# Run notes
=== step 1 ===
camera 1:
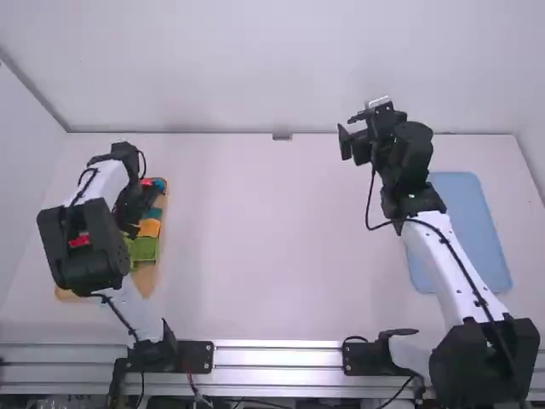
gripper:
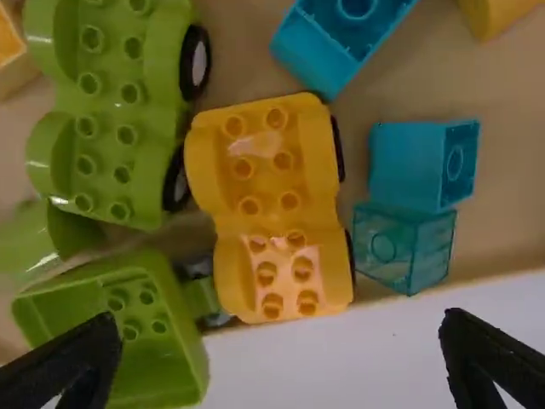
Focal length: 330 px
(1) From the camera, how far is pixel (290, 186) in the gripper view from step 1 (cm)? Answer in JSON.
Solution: {"result_cm": 13.2}
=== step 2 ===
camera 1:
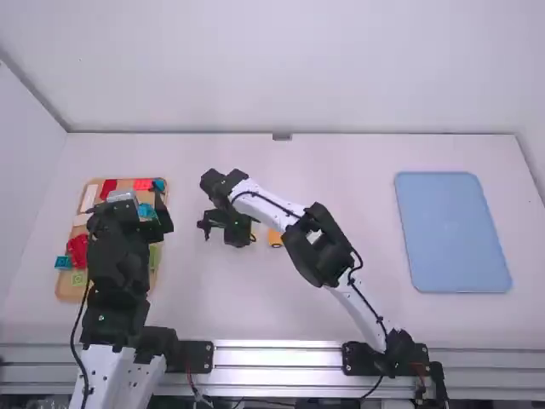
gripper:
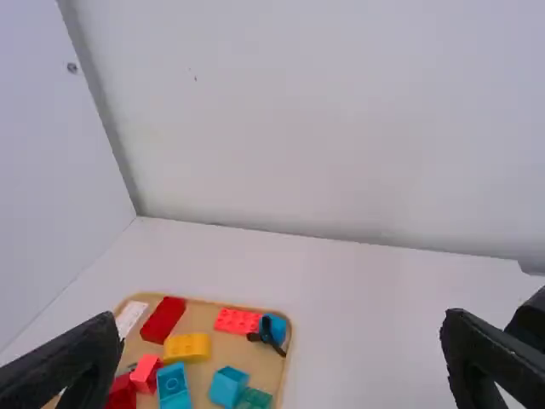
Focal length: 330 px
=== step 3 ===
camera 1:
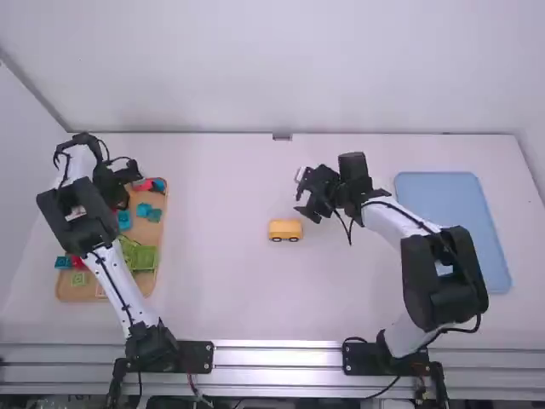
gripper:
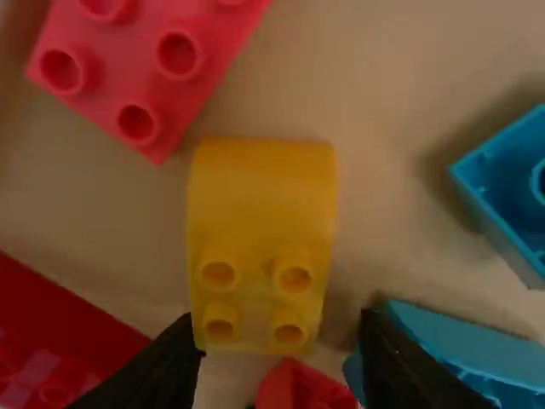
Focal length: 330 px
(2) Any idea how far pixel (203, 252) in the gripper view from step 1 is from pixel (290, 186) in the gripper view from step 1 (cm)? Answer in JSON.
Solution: {"result_cm": 6.2}
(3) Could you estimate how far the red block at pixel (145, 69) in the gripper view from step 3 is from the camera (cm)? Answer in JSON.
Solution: {"result_cm": 6.8}
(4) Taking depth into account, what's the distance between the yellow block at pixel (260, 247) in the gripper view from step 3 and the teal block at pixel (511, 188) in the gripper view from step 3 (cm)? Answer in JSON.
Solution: {"result_cm": 5.6}
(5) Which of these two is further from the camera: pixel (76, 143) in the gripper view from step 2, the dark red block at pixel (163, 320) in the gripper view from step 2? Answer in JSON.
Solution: {"result": "pixel (76, 143) in the gripper view from step 2"}
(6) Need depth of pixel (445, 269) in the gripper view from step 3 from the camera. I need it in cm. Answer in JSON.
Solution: {"result_cm": 10.2}
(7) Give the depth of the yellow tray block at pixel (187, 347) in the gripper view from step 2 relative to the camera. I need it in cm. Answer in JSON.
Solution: {"result_cm": 42.0}
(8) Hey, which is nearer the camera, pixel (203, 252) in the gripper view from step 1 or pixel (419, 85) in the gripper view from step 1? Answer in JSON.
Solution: {"result": "pixel (419, 85) in the gripper view from step 1"}
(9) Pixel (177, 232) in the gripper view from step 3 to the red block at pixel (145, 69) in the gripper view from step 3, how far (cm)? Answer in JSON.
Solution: {"result_cm": 4.7}
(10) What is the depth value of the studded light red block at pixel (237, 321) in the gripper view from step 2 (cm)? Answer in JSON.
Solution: {"result_cm": 45.9}
